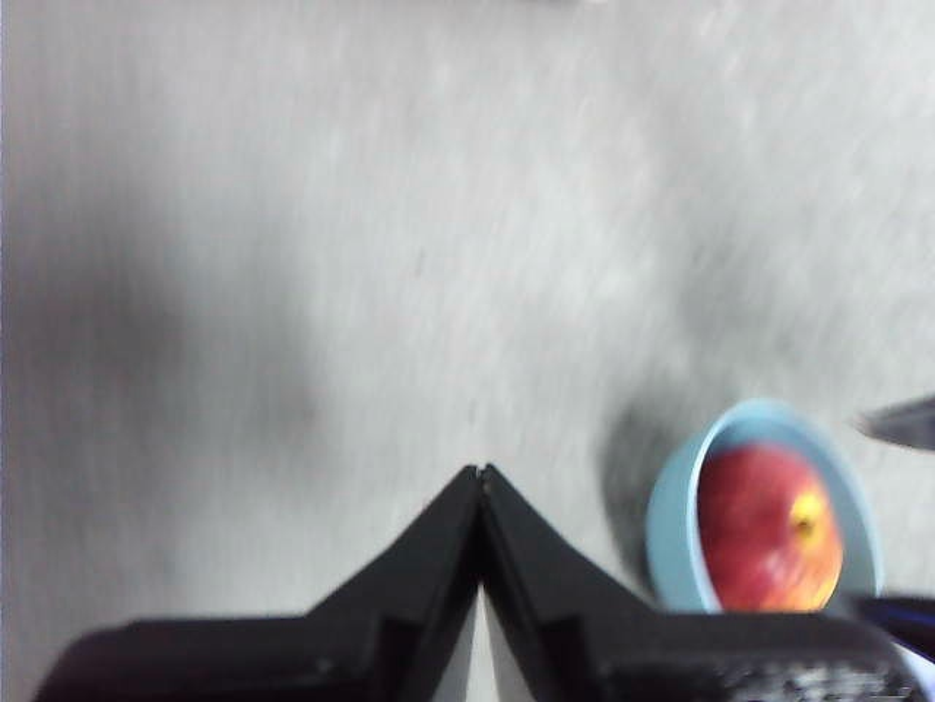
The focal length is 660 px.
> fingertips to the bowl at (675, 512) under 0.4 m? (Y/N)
Y
